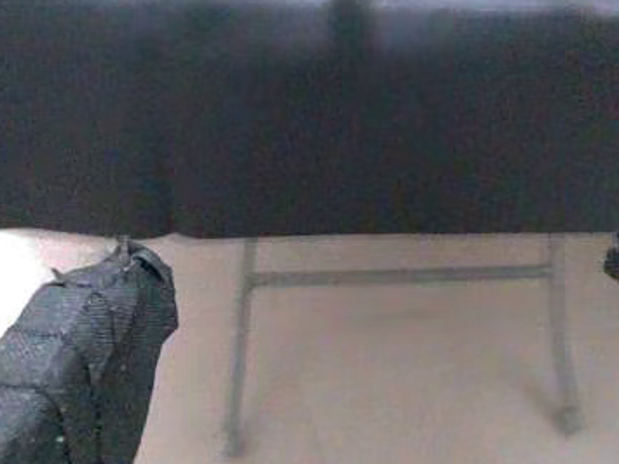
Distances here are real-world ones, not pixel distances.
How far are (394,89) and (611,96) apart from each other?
0.287ft

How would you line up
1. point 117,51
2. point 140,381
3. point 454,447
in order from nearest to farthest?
point 140,381, point 117,51, point 454,447

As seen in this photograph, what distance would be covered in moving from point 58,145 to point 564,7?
7.52 inches

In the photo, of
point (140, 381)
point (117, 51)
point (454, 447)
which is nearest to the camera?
point (140, 381)

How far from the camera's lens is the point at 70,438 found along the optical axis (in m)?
0.071

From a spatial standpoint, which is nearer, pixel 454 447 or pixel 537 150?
pixel 537 150

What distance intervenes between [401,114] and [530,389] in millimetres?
754

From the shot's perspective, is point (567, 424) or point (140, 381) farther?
point (567, 424)

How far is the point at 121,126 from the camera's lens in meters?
0.255

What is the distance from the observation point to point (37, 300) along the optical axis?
8.1 centimetres

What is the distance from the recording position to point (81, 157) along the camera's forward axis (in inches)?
10.35

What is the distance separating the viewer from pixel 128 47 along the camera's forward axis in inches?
9.38

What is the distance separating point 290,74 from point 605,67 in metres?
0.120

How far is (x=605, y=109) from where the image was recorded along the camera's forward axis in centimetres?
26.9

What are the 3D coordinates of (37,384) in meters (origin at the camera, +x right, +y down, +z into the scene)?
(-0.025, 0.014, 0.067)

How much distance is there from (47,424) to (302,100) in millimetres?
198

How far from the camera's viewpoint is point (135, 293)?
0.290 ft

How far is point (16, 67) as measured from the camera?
24.0 cm

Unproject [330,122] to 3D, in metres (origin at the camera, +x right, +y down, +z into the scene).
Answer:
(0.008, -0.040, 0.260)

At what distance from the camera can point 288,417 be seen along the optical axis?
0.884 meters

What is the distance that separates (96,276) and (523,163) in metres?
0.225

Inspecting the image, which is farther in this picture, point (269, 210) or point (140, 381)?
point (269, 210)

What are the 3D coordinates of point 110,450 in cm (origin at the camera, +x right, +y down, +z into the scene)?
(-2.2, 2.4, 8.1)
